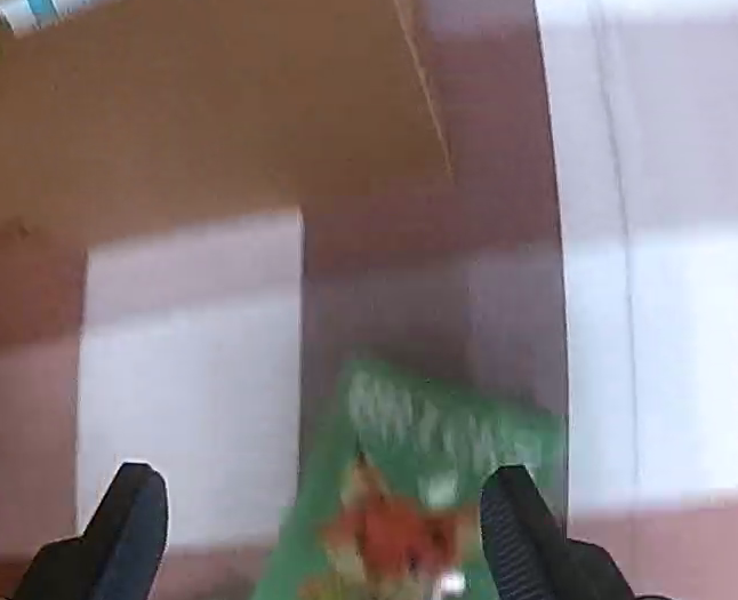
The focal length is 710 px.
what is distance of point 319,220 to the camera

approximately 27.9 cm

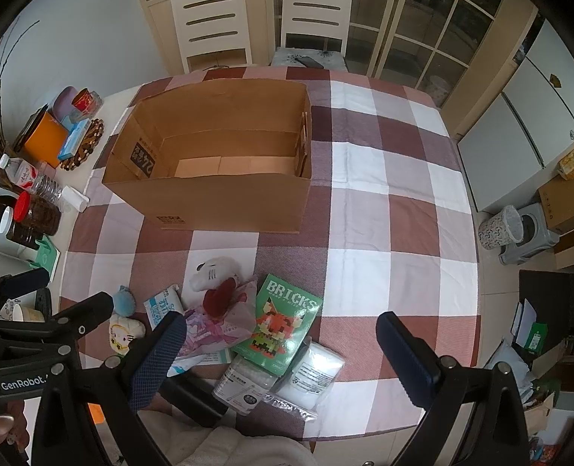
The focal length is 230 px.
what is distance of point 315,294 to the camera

approximately 31.7 cm

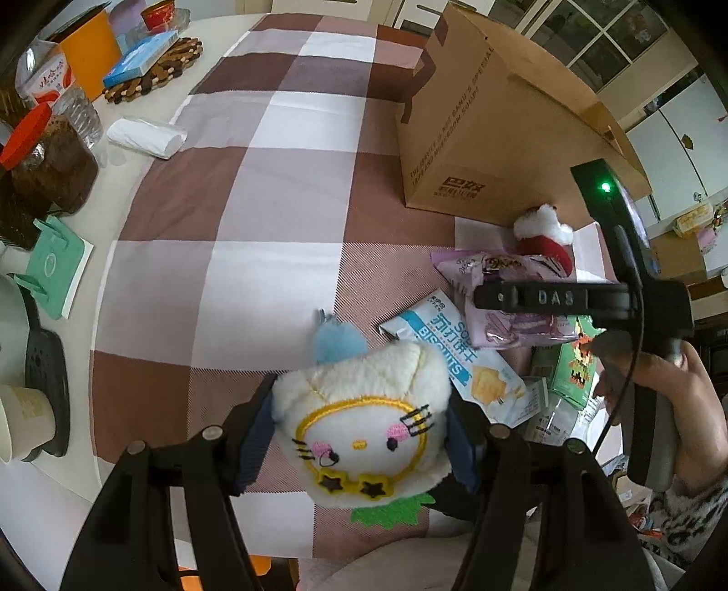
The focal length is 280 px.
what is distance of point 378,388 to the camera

approximately 9.2 cm

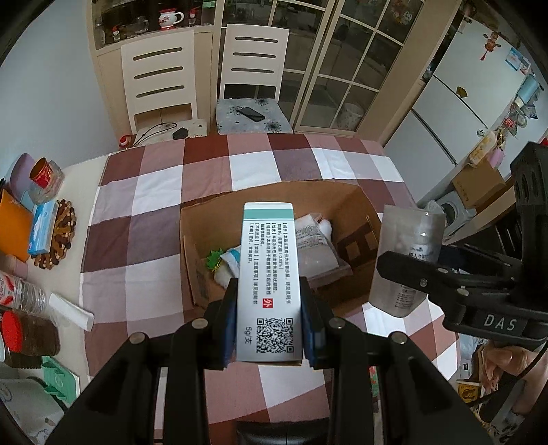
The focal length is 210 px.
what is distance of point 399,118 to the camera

approximately 131.7 cm

